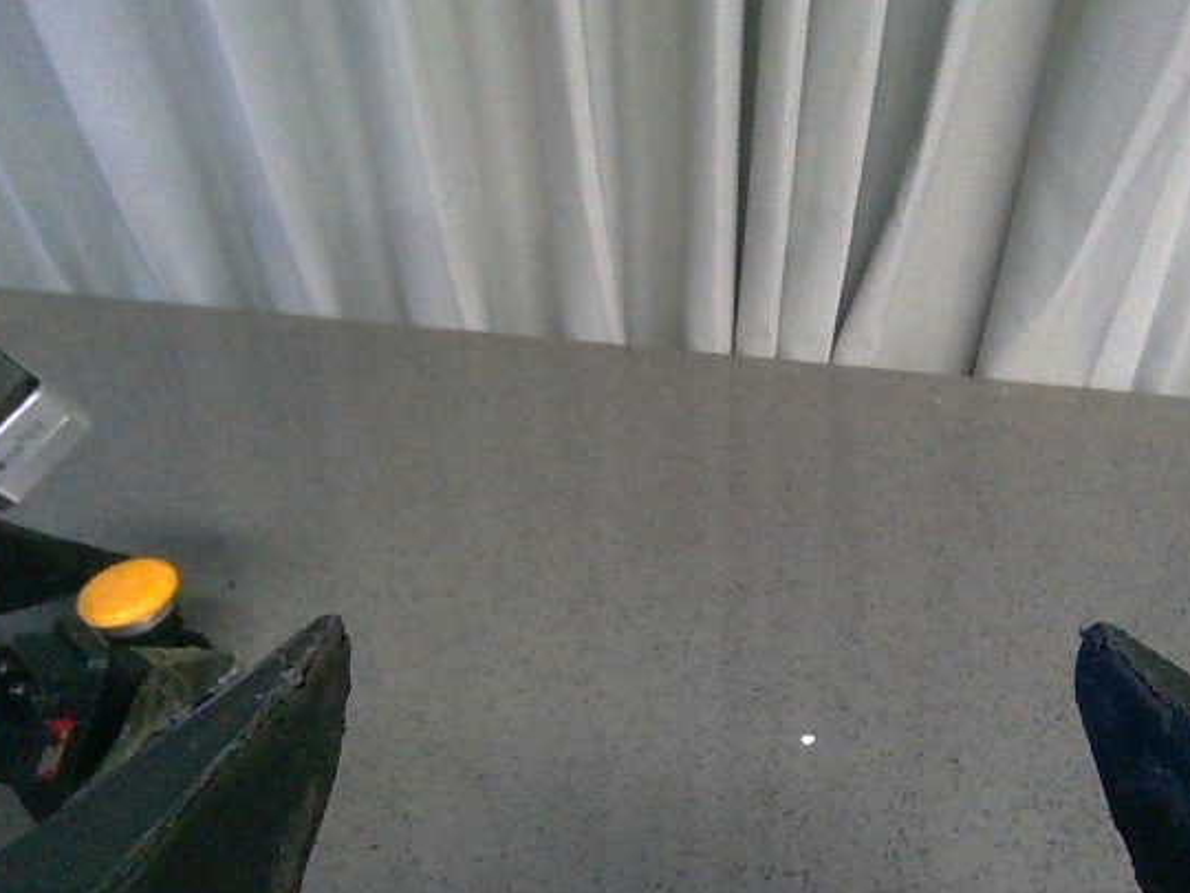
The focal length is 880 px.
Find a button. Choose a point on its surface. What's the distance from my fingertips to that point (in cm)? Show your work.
Where the fingertips would meet: pixel (710, 646), depth ≈ 10.0 cm
Button: pixel (126, 596), depth ≈ 35.2 cm
Forward = object depth − fingertip depth = 35.2 − 10.0 = 25.2 cm
Right of the fingertips ≈ -21.6 cm
Down from the fingertips ≈ 3.7 cm
Total distance = √(forward² + right² + down²) = √(25.2² + (-21.6)² + 3.7²) = 33.4 cm
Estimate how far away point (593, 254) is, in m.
0.67
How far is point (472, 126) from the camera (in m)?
0.67
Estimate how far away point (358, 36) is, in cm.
62.7
